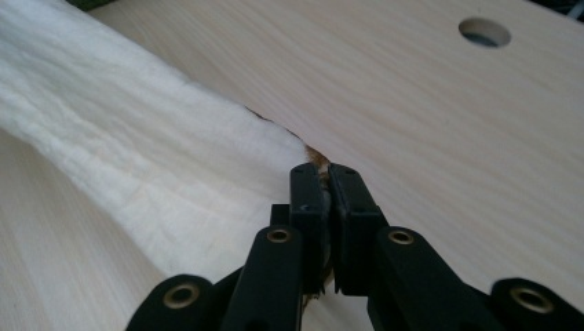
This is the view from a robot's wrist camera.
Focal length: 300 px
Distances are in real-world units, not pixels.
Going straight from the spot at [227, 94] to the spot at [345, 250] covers 8.1 inches.
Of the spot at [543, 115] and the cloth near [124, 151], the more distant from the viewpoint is the spot at [543, 115].
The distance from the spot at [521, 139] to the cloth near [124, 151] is 10.6 inches.
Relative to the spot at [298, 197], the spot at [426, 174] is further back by 5.1 inches.
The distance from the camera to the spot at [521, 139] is 8.9 inches.
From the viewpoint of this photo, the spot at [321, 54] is 10.9 inches away.
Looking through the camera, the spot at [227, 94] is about 9.9 inches away.
